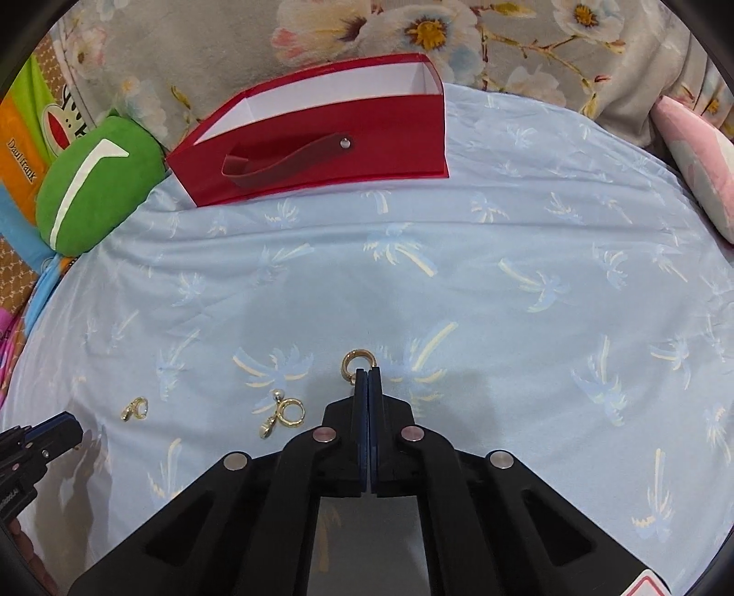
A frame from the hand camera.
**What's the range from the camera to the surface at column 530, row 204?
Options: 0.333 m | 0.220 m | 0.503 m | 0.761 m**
0.220 m

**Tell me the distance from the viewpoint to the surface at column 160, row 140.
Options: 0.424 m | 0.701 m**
0.424 m

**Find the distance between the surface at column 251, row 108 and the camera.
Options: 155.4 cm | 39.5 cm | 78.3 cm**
39.5 cm

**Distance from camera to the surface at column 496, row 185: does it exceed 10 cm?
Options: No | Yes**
Yes

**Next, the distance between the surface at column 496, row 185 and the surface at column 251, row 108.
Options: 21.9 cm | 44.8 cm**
44.8 cm

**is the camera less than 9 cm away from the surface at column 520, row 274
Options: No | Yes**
No

